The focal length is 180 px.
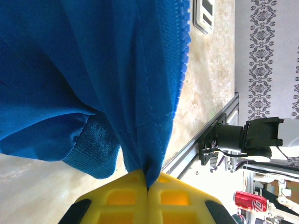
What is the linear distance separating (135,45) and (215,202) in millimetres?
62

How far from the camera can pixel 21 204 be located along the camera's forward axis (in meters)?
0.126

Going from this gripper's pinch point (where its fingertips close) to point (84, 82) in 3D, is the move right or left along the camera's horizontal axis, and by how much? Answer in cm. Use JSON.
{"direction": "left", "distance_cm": 3.7}

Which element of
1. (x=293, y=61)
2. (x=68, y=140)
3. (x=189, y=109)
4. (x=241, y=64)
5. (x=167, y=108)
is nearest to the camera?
(x=167, y=108)

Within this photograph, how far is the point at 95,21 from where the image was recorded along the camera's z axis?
0.071 m

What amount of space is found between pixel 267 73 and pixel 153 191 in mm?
705

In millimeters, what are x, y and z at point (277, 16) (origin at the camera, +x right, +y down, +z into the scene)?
(405, -299, 561)

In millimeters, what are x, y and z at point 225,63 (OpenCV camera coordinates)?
(227, -144, 525)

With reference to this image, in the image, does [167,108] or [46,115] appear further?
[46,115]

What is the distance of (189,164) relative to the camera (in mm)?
362

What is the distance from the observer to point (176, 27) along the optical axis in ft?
0.207

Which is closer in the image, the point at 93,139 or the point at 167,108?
the point at 167,108

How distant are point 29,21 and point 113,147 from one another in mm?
102

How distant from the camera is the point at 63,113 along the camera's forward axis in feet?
0.391

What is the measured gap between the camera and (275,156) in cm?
36.4

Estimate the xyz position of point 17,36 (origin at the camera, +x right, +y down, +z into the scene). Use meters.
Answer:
(-0.072, -0.043, 0.101)

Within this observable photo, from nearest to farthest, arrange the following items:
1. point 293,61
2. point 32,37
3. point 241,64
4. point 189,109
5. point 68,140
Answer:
point 32,37 < point 68,140 < point 189,109 < point 293,61 < point 241,64

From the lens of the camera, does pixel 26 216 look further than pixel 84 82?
Yes

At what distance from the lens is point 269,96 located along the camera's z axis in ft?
2.095

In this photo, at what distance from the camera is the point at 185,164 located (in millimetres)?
347

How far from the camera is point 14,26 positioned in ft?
0.329

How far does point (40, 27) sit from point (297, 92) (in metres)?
0.735

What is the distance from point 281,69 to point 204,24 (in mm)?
421

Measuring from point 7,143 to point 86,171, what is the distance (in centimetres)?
6.0

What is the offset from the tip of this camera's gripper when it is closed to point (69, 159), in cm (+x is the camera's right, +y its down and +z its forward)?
(-5.6, -0.1, 3.9)

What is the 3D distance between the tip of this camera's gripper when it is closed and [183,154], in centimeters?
25.7

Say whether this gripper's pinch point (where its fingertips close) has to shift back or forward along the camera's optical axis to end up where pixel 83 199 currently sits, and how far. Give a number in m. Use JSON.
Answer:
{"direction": "back", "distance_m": 0.029}
